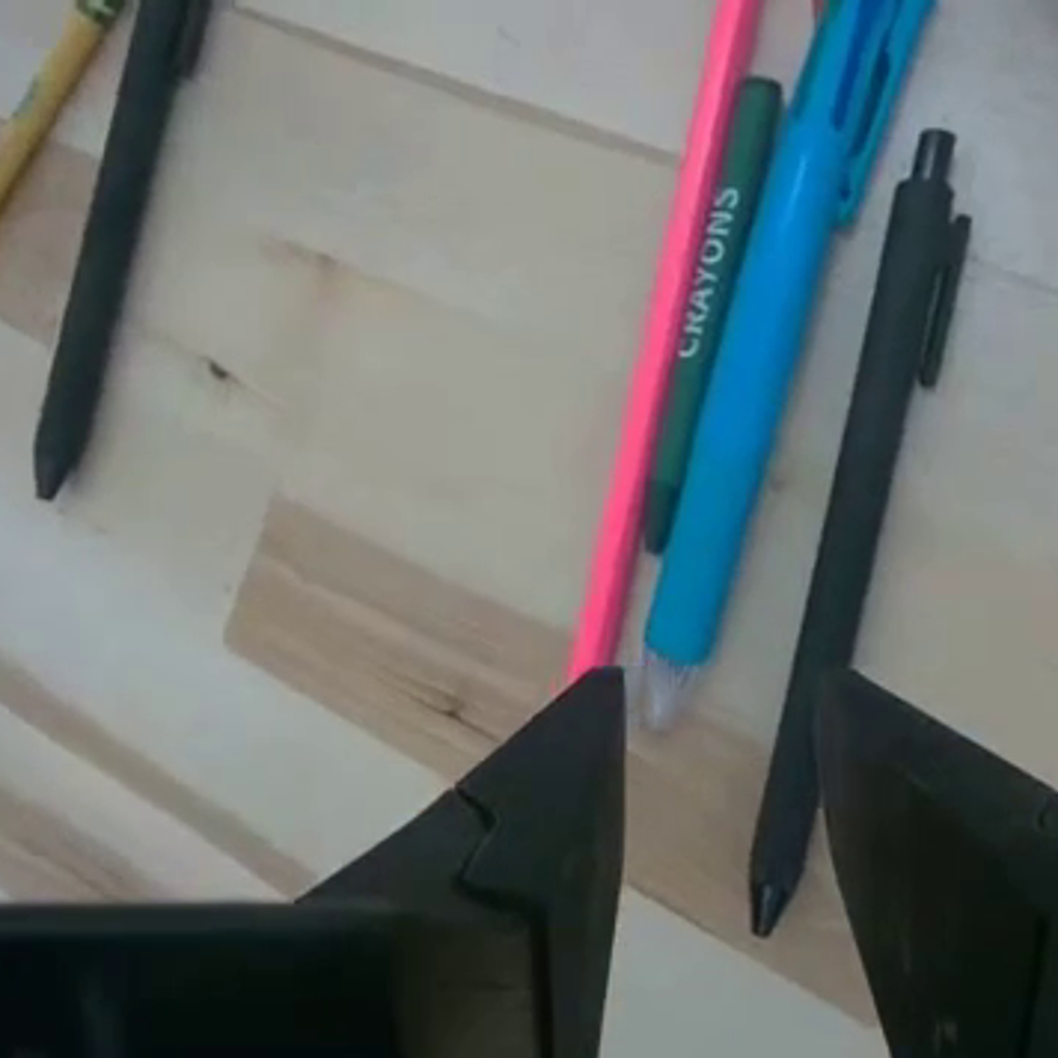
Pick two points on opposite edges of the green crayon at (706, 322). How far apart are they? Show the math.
Real span ~ 8.8 cm
Opposite edges: (651, 550), (765, 79)
Apparent span = sqrt((765 - 651)**2 + (550 - 79)**2) = 485 px
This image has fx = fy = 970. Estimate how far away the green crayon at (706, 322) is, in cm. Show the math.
Distance = focal length * real span / apparent span = 970 * 8.8 / 485 = 17.6 cm
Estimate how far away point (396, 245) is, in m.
0.202
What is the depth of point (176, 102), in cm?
21.9
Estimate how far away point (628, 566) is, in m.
0.185
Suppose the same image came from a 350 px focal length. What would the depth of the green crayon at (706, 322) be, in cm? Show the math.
Distance = focal length * real span / apparent span = 350 * 8.8 / 485 = 6.4 cm
